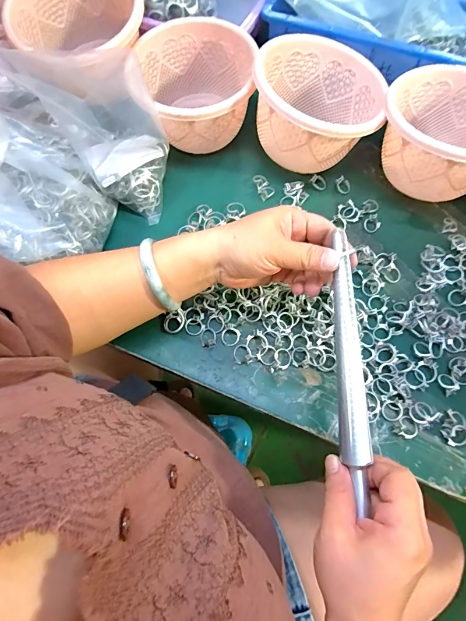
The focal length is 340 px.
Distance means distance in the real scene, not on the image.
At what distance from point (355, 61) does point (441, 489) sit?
457mm

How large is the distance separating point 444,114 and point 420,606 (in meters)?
0.56

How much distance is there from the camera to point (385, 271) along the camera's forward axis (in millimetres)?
374

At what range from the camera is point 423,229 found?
15.72 inches

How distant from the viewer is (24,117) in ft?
1.27

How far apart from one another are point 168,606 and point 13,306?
0.21m

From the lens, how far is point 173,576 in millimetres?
170

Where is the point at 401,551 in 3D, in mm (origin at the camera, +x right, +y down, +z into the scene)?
(103, 147, 208)

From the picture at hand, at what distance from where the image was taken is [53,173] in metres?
0.36

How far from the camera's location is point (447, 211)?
16.10 inches

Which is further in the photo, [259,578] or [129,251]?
[129,251]

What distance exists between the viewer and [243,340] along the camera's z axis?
0.35 m

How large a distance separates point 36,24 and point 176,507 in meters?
0.55

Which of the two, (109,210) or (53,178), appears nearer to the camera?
(53,178)

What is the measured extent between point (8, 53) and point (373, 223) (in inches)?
16.77

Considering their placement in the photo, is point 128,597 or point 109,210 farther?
point 109,210

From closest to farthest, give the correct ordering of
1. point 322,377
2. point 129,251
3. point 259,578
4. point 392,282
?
point 259,578, point 129,251, point 322,377, point 392,282

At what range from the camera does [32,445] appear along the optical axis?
16.1cm

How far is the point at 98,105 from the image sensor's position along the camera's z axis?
418mm

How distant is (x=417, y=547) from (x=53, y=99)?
528 millimetres

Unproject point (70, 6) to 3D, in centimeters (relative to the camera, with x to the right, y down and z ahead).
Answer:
(-20.5, -38.3, 43.0)

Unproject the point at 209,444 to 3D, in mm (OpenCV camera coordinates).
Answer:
(-22, 126, 319)

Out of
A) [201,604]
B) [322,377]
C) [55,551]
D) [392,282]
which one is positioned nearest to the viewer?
[55,551]
